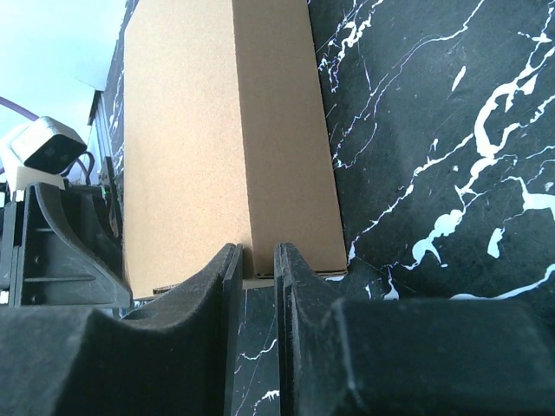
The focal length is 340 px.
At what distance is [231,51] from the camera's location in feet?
0.56

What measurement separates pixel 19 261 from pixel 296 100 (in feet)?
0.78

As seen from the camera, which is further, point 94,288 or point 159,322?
point 94,288

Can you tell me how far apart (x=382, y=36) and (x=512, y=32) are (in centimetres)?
6.1

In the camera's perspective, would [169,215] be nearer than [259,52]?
No

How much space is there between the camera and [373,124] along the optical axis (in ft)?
0.57

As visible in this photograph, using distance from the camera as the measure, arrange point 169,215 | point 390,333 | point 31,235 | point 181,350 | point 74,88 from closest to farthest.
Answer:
point 390,333 → point 181,350 → point 169,215 → point 31,235 → point 74,88

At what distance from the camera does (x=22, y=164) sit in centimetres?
28.6

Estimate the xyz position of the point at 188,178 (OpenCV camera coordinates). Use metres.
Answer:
(-0.052, -0.019, 0.196)

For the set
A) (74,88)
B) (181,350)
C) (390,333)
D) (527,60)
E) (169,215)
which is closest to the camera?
(390,333)

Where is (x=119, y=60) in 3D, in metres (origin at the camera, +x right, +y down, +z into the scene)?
(-0.295, -0.280, 0.627)

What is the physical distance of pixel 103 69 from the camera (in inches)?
28.33

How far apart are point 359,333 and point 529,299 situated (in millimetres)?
118

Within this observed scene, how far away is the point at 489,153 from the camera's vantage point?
131 millimetres

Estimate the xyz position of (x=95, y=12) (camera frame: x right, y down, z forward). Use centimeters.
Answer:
(-34.2, -37.2, 63.1)

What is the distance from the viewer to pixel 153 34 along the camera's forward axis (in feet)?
0.88

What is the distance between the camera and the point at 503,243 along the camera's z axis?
0.12 meters

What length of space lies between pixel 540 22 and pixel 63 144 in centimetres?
33.5

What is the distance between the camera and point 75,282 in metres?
0.27

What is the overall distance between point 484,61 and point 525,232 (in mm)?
69

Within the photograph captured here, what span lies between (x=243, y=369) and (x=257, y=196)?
15.7 cm

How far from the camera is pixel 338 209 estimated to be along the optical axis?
0.18 m

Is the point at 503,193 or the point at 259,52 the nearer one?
the point at 503,193
